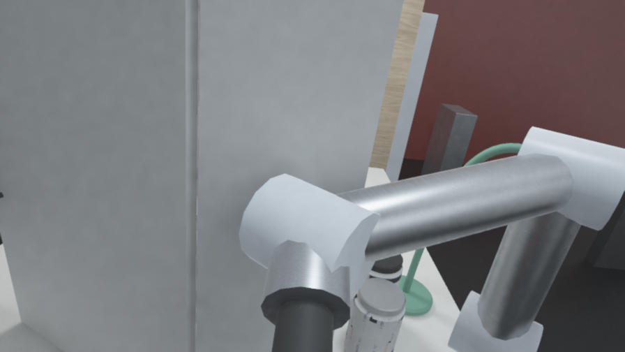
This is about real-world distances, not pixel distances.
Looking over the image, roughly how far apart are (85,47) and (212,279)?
260 mm

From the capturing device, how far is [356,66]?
0.342 m

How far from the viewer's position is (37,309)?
0.574 metres

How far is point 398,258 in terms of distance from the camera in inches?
26.73

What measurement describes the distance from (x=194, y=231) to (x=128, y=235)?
0.296ft

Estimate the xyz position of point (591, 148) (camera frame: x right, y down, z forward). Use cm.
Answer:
(27.7, -2.7, 36.4)

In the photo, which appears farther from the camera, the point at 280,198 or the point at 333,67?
the point at 333,67

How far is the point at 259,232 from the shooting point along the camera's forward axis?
298mm

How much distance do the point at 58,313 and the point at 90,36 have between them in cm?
43.0

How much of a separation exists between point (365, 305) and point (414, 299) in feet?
0.794

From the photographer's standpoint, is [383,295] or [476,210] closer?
[476,210]

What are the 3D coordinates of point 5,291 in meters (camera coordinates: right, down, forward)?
(-0.566, 0.213, 0.673)

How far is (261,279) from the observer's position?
1.359 ft

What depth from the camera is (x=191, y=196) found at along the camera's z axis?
0.353m

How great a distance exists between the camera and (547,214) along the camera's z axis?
15.27 inches

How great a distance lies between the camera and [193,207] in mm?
360

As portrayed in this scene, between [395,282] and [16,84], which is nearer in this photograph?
[16,84]

